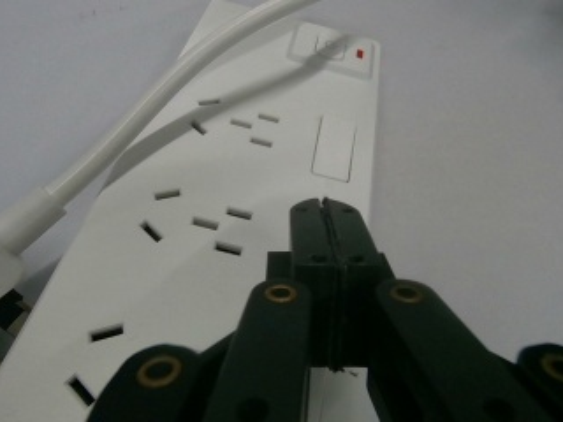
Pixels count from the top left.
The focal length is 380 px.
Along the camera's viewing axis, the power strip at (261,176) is 13.0 centimeters out.
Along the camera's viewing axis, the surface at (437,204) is 16.7 centimeters out.
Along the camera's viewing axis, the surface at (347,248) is 8.2 centimeters out.
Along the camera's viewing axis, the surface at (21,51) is 17.7 centimeters out.
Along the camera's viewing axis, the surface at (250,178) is 12.9 centimeters out.
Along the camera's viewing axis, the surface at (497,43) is 24.7 centimeters out.
